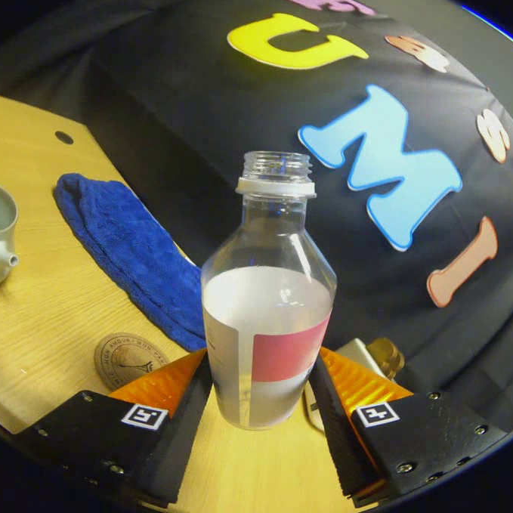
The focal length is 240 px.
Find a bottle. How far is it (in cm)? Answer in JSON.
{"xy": [268, 301], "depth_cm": 7.6}
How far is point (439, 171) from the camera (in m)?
0.448
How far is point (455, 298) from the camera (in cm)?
47.0
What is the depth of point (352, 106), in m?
0.439
